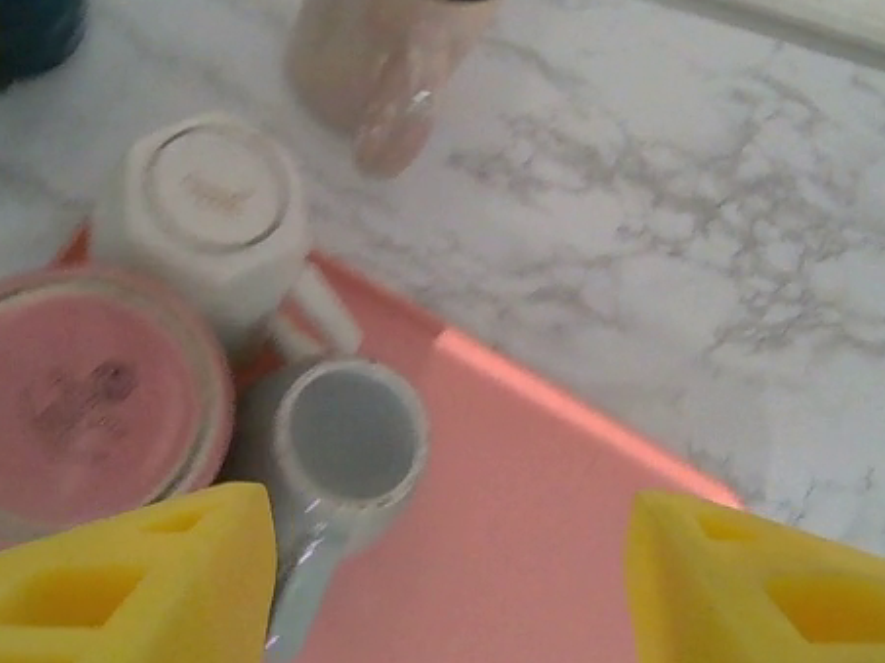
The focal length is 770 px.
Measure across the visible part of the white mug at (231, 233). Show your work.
Actual size ~ 10.5 cm
Edges: (125, 159), (351, 317)
Size in the image = sqrt((351 - 125)**2 + (317 - 159)**2) = 276 px
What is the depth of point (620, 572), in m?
0.387
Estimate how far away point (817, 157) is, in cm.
58.1
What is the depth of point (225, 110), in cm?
39.5
